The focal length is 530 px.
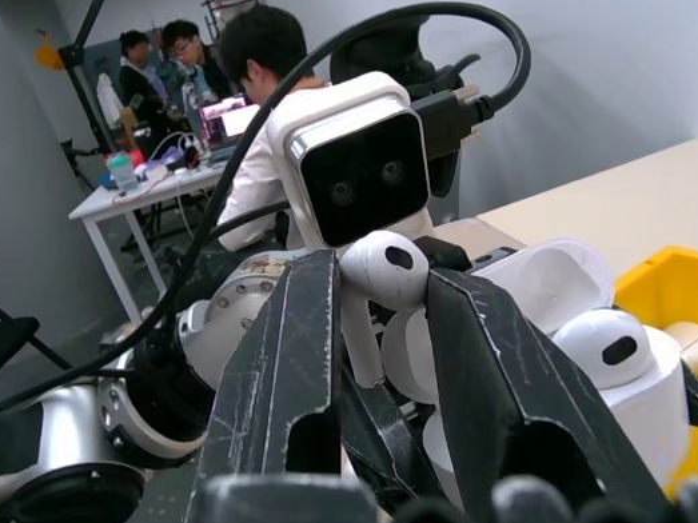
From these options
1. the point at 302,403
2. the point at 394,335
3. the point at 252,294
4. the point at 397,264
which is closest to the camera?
the point at 302,403

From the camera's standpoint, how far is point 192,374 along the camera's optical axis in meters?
0.260

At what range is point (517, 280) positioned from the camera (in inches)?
4.90

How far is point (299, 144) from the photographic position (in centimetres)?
15.9

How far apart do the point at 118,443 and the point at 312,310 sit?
9.90 inches

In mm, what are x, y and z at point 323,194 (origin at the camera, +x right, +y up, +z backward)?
(-8, 21, -164)

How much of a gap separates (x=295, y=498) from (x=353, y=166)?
12.7 cm

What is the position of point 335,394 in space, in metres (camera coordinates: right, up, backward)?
(-0.002, -0.015, -0.062)

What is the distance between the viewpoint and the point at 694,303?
39.5cm

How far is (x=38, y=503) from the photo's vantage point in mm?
258

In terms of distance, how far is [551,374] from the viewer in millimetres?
67

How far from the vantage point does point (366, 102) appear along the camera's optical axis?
16.8 cm

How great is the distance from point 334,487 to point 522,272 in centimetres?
8.8

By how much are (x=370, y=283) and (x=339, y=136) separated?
2.82 inches

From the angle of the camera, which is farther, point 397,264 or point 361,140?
point 361,140

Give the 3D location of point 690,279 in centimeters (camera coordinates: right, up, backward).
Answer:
(25.6, -1.4, -39.3)

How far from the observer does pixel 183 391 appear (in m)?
0.266

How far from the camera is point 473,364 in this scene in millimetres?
75

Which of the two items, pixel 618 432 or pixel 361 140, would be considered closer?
pixel 618 432

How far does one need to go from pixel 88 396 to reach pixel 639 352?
276 millimetres

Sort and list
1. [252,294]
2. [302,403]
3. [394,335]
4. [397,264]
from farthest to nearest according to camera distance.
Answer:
1. [252,294]
2. [394,335]
3. [397,264]
4. [302,403]

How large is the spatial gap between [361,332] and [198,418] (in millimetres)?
189

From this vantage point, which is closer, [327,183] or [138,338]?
[327,183]
